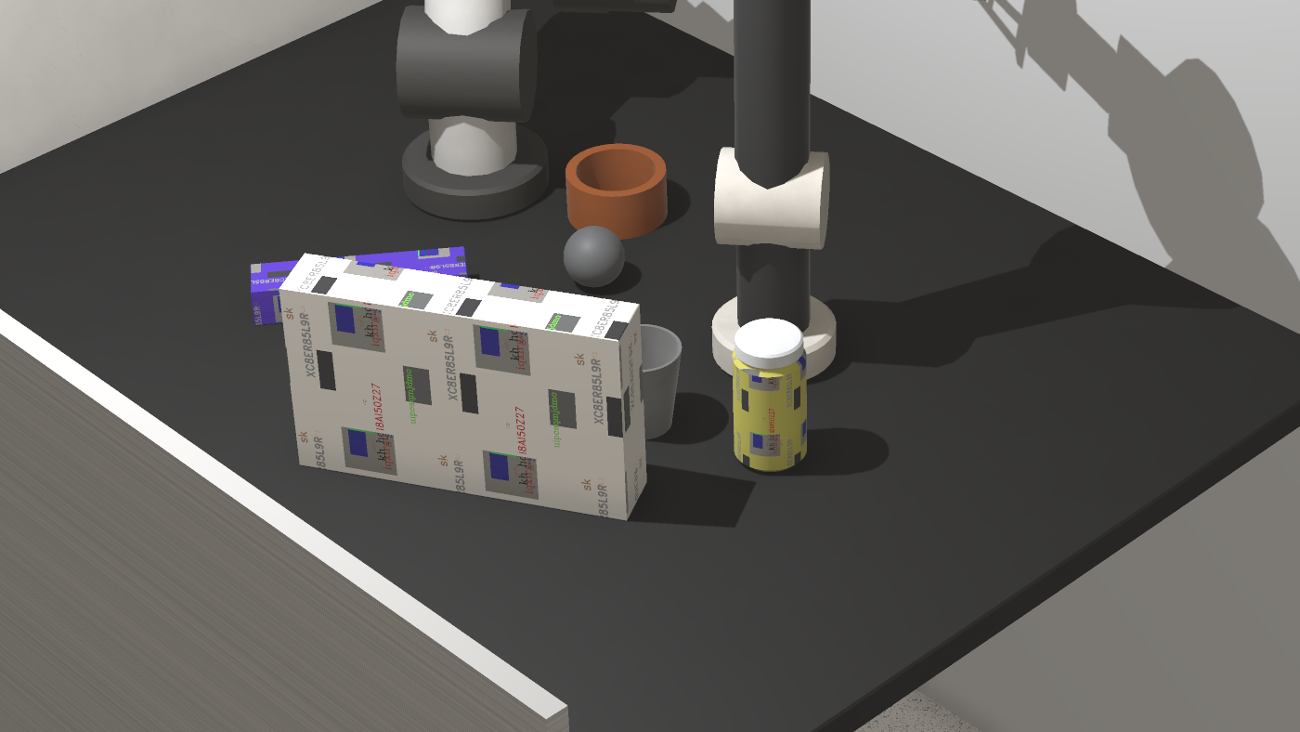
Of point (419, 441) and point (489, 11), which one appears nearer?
point (419, 441)

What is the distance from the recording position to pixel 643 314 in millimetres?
2940

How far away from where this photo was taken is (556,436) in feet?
8.730

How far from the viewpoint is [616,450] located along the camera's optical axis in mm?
2650

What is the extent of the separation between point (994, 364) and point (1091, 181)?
343 mm

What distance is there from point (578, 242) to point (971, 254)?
37.1 cm

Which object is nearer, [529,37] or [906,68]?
[529,37]

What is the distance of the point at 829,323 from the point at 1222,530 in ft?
1.866

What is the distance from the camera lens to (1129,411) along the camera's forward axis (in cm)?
279.3

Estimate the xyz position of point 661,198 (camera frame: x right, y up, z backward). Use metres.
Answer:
(0.011, 0.159, -3.049)

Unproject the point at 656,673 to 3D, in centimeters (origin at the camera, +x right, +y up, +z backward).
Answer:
(0.5, -24.2, -252.9)

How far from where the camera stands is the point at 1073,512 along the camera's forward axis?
2.681 metres

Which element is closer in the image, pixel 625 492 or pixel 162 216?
pixel 625 492

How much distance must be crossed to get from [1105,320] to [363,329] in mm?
695

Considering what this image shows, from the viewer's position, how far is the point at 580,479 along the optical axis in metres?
2.680

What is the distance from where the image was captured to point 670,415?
109.65 inches

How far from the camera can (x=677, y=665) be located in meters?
2.537
